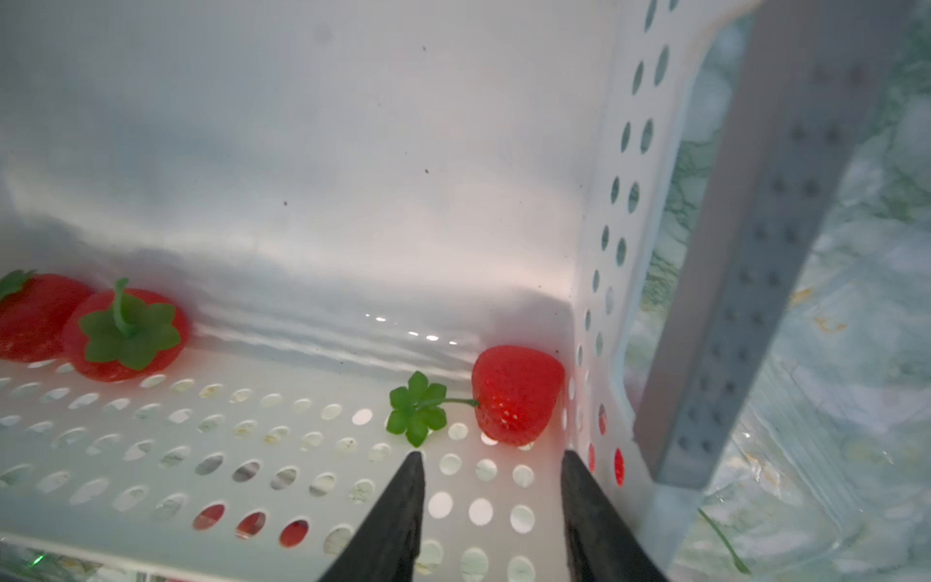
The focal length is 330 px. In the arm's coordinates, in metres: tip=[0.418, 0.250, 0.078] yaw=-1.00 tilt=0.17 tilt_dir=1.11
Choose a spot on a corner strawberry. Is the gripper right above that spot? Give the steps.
Corner strawberry: at (520, 392)
Going straight down, the gripper lands at: (489, 379)
Offset right in the image ≈ 0.013 m
Offset up in the image ≈ -0.004 m
Image right, in the arm's axes = (cos(yaw), sin(yaw)) = (cos(-1.00), sin(-1.00)) = (0.540, -0.841)
Image up, in the arm's axes = (-sin(yaw), cos(yaw)) = (0.841, 0.540)
Move = offset right × image right + offset up × image up = 0.013 × (0.540, -0.841) + (-0.004) × (0.841, 0.540) = (0.004, -0.013) m
Goal = tip + move = (0.418, 0.250) + (0.004, -0.013) = (0.422, 0.237) m
Length of the move = √(0.004² + (-0.013)²) = 0.014 m
Lined up (within 0.02 m)? 0.014 < 0.02, so yes
